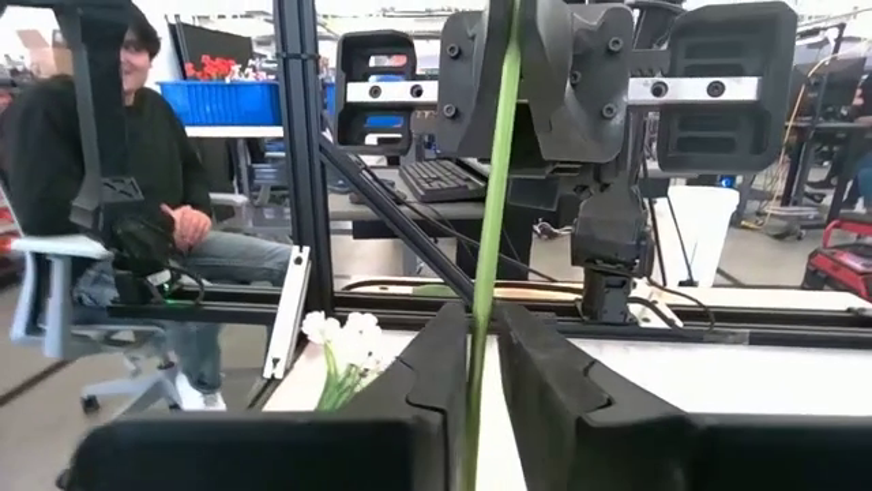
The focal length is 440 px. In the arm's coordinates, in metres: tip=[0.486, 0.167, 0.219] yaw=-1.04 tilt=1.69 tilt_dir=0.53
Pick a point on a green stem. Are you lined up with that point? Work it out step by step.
Green stem: pixel (483, 308)
Going straight down, the gripper lands at: (483, 323)
Offset right in the image ~ -0.001 m
Offset up in the image ~ -0.004 m
Image right, in the arm's axes = (cos(yaw), sin(yaw)) = (cos(-1.04), sin(-1.04)) = (0.506, -0.862)
Image up, in the arm's axes = (-sin(yaw), cos(yaw)) = (0.862, 0.506)
Move = offset right * image right + offset up * image up = -0.001 * (0.506, -0.862) + (-0.004) * (0.862, 0.506) = (-0.004, -0.001) m
Goal = tip + move = (0.486, 0.167) + (-0.004, -0.001) = (0.482, 0.166) m
Distance to move = sqrt((-0.004)**2 + (-0.001)**2) = 0.004 m
Lined up (within 0.02 m)? 0.004 < 0.02, so yes
